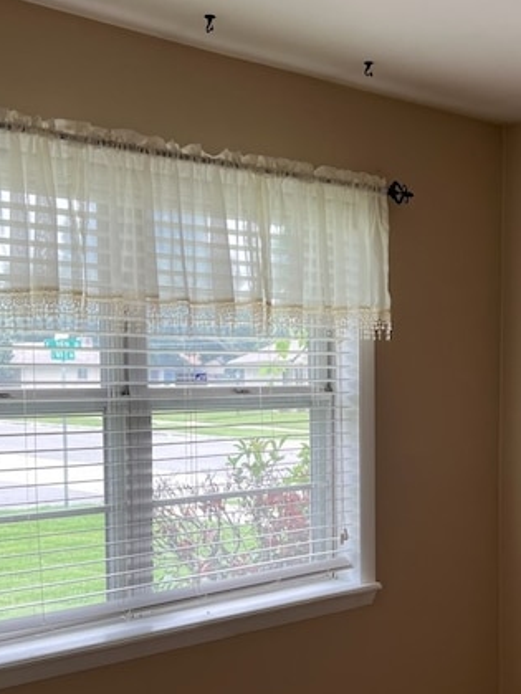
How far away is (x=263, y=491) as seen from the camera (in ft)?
10.9

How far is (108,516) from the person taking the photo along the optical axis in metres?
2.97

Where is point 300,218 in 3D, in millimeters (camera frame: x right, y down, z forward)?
(126, -393, 3306)

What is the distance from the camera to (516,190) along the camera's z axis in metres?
3.99

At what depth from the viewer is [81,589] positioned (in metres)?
2.90

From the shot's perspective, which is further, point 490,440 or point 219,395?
point 490,440

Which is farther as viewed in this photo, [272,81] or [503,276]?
[503,276]

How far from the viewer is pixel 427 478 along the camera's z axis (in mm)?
3739

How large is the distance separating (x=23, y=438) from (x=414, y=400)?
1463 mm

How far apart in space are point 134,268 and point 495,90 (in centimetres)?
145

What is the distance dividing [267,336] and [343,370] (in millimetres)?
362

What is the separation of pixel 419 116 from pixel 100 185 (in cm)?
138

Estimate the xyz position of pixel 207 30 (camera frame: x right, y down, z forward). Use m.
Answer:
(-0.14, -0.87, 3.02)

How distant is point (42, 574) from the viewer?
283 cm

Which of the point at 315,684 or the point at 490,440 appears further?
the point at 490,440

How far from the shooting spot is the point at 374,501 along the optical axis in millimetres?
3564

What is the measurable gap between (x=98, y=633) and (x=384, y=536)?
1138mm

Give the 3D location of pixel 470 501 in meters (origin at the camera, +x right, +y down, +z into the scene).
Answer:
(0.79, 0.58, 3.90)

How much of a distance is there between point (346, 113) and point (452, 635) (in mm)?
1912

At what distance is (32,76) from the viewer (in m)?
2.82

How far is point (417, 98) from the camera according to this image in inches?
145
